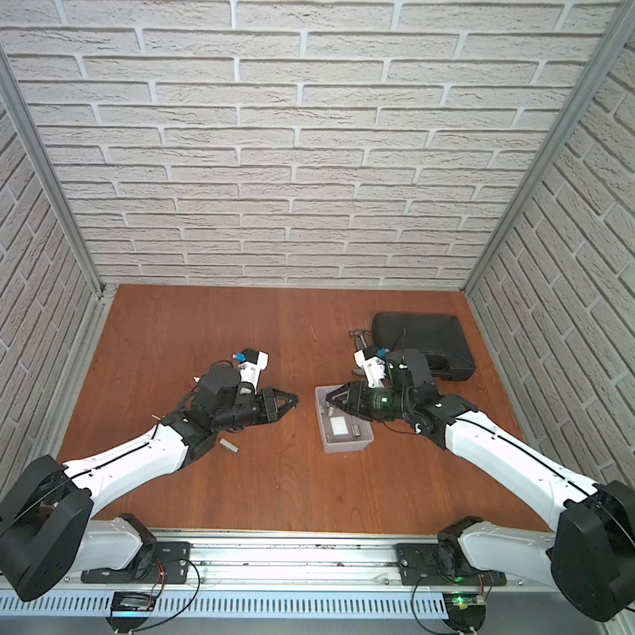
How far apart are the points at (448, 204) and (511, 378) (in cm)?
50.5
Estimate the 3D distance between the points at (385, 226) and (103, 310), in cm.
87.5
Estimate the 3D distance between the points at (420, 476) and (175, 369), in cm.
65.2
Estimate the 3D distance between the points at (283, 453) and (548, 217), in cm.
84.4
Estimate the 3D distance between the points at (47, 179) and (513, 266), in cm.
122.8
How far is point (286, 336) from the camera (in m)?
1.117
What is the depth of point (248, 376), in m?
0.753
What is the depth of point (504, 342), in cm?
109.2
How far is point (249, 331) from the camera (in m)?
1.128
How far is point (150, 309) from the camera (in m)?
1.177
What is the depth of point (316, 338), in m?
1.110
